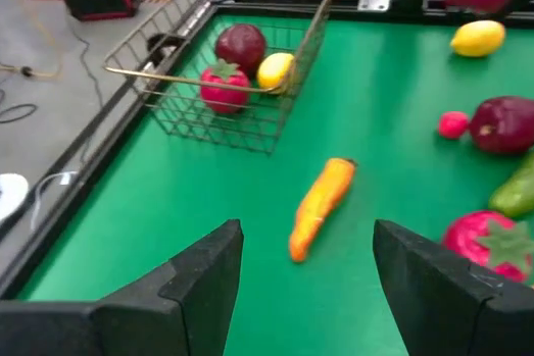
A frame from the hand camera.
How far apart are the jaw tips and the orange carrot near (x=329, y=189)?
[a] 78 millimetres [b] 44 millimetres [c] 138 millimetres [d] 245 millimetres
[d]
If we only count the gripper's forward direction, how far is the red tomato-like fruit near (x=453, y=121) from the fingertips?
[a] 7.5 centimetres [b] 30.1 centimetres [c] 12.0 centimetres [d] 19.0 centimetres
[b]
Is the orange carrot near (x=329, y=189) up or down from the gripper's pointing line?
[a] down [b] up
[a]
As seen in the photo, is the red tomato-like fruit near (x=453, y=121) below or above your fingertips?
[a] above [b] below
[a]
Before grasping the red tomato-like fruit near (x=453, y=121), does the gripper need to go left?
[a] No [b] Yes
[a]
